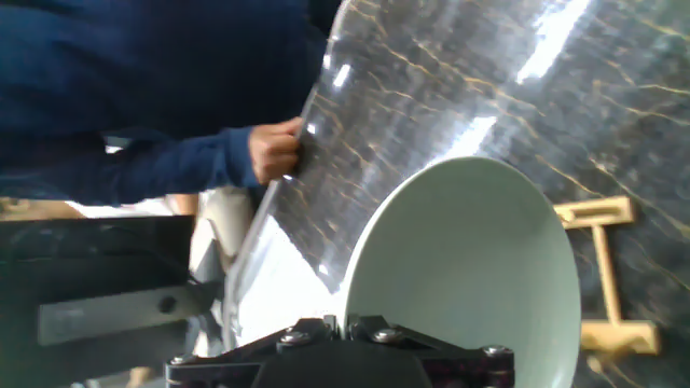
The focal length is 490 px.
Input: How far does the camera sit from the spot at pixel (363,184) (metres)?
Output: 0.617 m.
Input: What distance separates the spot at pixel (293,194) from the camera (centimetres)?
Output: 71.0 cm.
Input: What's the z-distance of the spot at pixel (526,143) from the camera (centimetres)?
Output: 44.6 cm.
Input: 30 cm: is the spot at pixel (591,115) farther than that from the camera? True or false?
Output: True.
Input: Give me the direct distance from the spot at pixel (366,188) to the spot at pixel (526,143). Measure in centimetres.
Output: 22.3 cm.
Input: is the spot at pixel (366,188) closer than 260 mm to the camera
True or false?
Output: False.
